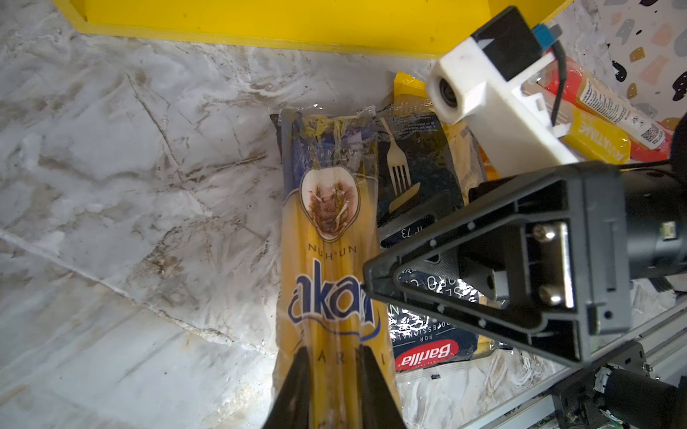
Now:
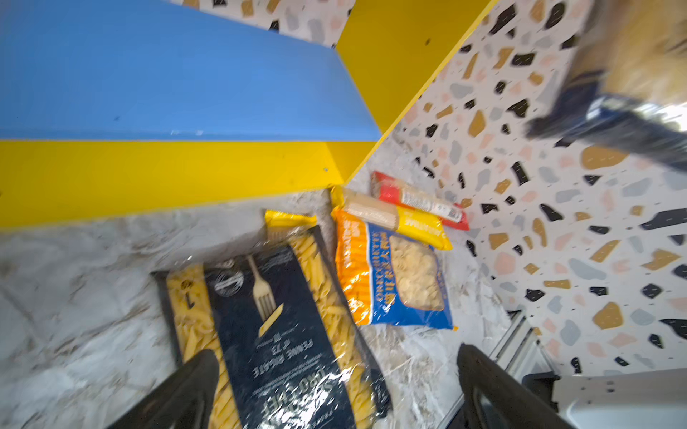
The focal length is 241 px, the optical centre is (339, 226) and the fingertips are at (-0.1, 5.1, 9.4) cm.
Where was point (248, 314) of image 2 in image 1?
[378, 183]
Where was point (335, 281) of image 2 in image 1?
[482, 175]
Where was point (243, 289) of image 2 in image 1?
[375, 152]
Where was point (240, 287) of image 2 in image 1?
[373, 150]
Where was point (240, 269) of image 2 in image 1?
[372, 129]
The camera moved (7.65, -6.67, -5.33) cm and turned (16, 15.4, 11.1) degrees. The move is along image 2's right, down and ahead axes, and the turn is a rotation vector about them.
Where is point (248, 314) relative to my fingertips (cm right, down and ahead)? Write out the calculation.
Match in image 1: (378, 183)
Lens distortion: small, but non-square pixels can throw off triangulation
Depth ~ 26.8 cm
Right of the camera ~ -10.1 cm
Down from the camera ~ 9.1 cm
Offset = (right, down, depth) - fingertips = (-10.1, 9.1, 26.8) - (-0.1, 5.1, 9.4) = (-10.0, 4.0, 17.4) cm
Would closing now pinch that exact spot? no
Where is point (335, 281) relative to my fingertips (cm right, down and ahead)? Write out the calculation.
Match in image 1: (482, 175)
Lens distortion: small
Without the rotation = (482, 175) rotated by (-16, -15.4, -11.1) degrees = (398, 228)
Disparity in x = 398 - 335 = 63 px
Pixels from centre = 398 - 339 = 59 px
Depth = (focal length * move right - pixels from centre * move ahead) / disparity = (241 * 7.65 - 59 * (-5.33)) / 63 = (1843.65 - (-314.47)) / 63 = 2158.12 / 63 = 34.3 cm
Right of the camera ~ -0.6 cm
Down from the camera ~ 7.3 cm
Offset = (right, down, depth) - fingertips = (-0.6, 7.3, 34.3) - (-0.1, 5.1, 9.4) = (-0.5, 2.2, 24.9) cm
Would closing now pinch that exact spot? no
